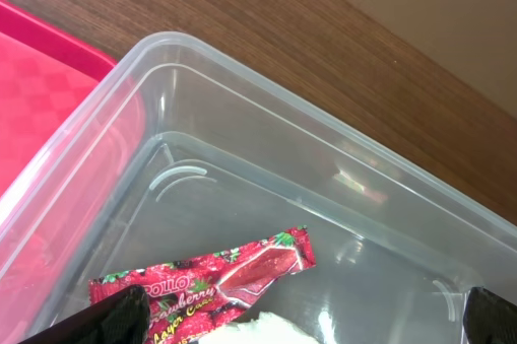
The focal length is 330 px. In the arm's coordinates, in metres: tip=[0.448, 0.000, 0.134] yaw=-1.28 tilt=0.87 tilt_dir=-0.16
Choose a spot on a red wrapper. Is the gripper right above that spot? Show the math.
Red wrapper: pixel (209, 279)
Spot straight below the gripper: (218, 296)
Gap right in the image ≈ -0.005 m
Gap up in the image ≈ 0.010 m
Image right, in the arm's axes = (cos(yaw), sin(yaw)) = (cos(-1.28), sin(-1.28)) = (0.287, -0.958)
Image up, in the arm's axes = (-sin(yaw), cos(yaw)) = (0.958, 0.287)
Move = gap right × image right + gap up × image up = -0.005 × (0.287, -0.958) + 0.010 × (0.958, 0.287) = (0.008, 0.008) m
Target = tip + move = (0.448, 0.000) + (0.008, 0.008) = (0.456, 0.008) m
Length of the move = √(0.008² + 0.008²) = 0.011 m
Lined up (within 0.02 m)? 0.011 < 0.02, so yes
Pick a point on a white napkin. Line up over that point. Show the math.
White napkin: pixel (259, 340)
Spot straight below the gripper: (218, 296)
Gap right in the image ≈ 0.026 m
Gap up in the image ≈ -0.024 m
Image right, in the arm's axes = (cos(yaw), sin(yaw)) = (cos(-1.28), sin(-1.28)) = (0.287, -0.958)
Image up, in the arm's axes = (-sin(yaw), cos(yaw)) = (0.958, 0.287)
Move = gap right × image right + gap up × image up = 0.026 × (0.287, -0.958) + (-0.024) × (0.958, 0.287) = (-0.016, -0.032) m
Target = tip + move = (0.448, 0.000) + (-0.016, -0.032) = (0.432, -0.032) m
Length of the move = √((-0.016)² + (-0.032)²) = 0.036 m
Already lined up (within 0.02 m)? 0.036 ≥ 0.02, so no
